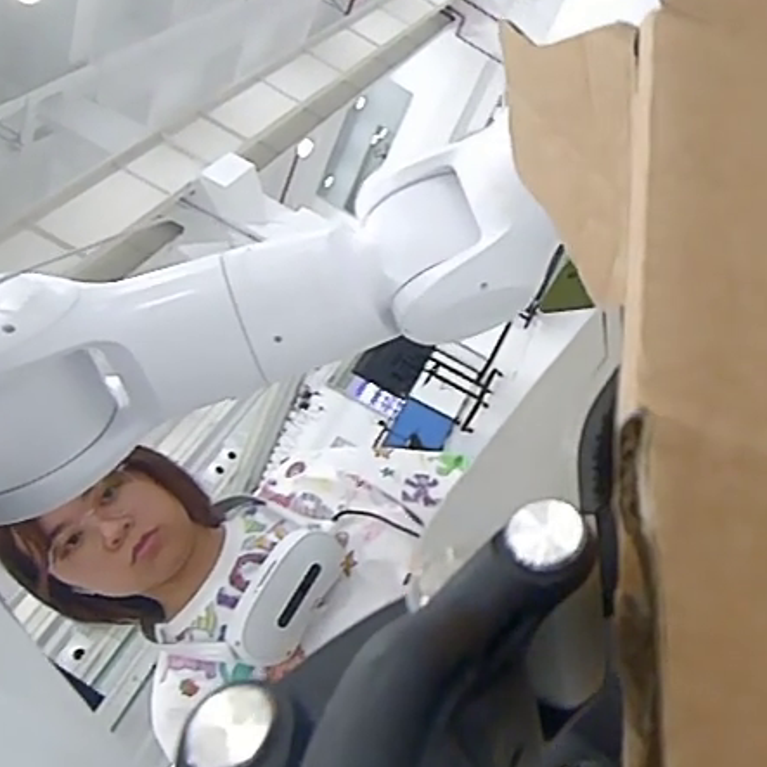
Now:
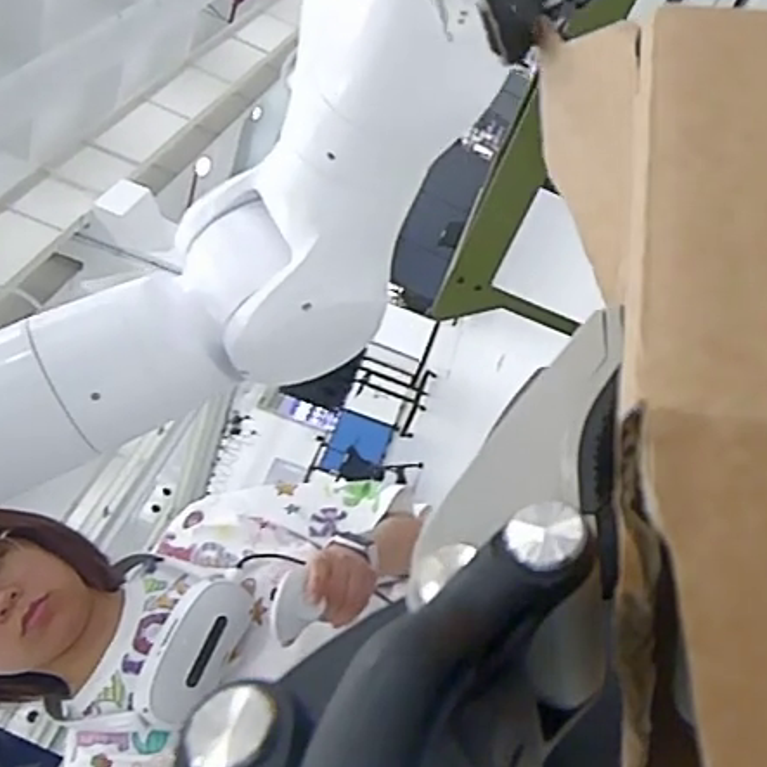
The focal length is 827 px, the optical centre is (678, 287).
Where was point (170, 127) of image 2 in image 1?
[280, 107]
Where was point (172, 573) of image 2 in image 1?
[271, 518]
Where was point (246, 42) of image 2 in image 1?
[360, 34]
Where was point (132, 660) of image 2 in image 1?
[227, 595]
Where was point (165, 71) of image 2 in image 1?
[281, 53]
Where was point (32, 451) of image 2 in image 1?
[214, 375]
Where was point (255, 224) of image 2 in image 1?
[444, 199]
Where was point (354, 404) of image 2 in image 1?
[419, 392]
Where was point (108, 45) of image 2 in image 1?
[231, 24]
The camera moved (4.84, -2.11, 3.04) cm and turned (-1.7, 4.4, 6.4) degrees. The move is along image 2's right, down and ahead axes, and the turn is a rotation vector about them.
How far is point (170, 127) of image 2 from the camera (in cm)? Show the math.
Match in image 1: (280, 107)
Lens distortion: too large to triangulate
Estimated depth ≈ 550.2 cm
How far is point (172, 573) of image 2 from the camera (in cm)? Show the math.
Match in image 1: (271, 518)
Lens distortion: too large to triangulate
Estimated depth ≈ 89.7 cm
